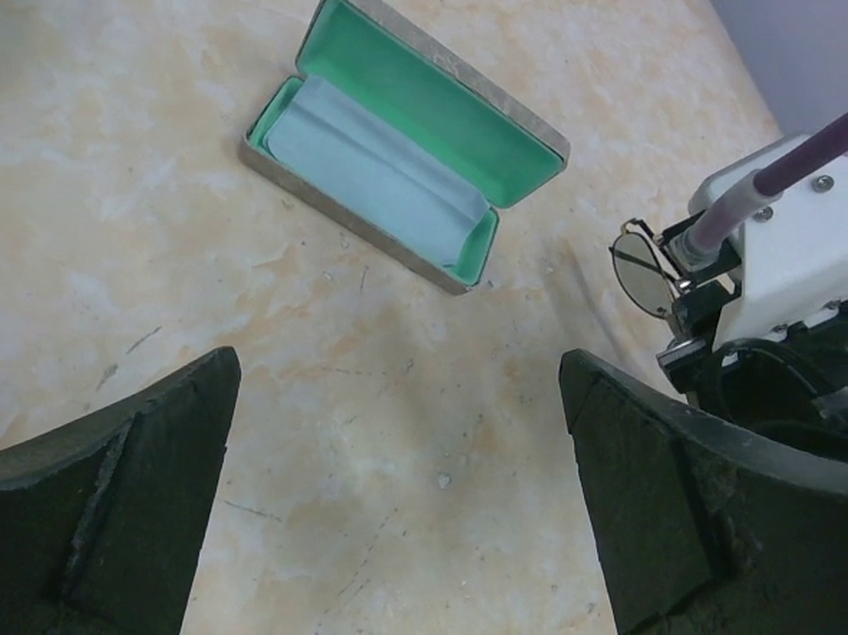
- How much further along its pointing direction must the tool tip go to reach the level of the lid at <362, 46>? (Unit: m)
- 0.214 m
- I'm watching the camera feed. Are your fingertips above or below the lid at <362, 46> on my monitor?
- below
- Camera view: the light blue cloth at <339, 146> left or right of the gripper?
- left
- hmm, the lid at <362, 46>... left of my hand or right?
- left
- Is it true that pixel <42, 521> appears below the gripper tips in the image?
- yes
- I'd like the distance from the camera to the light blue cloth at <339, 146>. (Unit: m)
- 0.339 m
